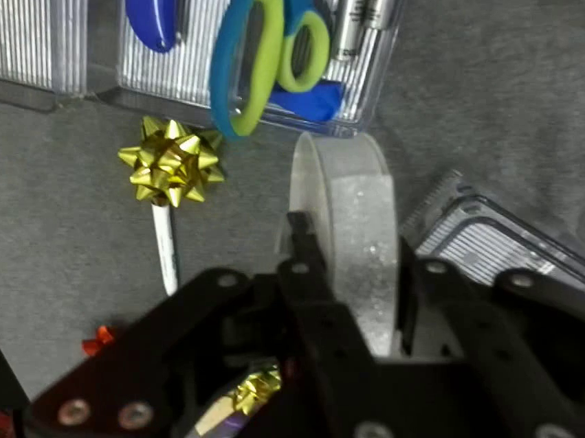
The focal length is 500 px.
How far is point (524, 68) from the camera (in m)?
0.285
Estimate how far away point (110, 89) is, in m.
0.298
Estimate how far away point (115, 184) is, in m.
0.392
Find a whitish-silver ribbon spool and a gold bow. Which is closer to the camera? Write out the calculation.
Whitish-silver ribbon spool: pixel (359, 217), depth ~ 14.2 cm
Gold bow: pixel (172, 161), depth ~ 34.2 cm
Depths: 14.2 < 34.2
Closer: whitish-silver ribbon spool
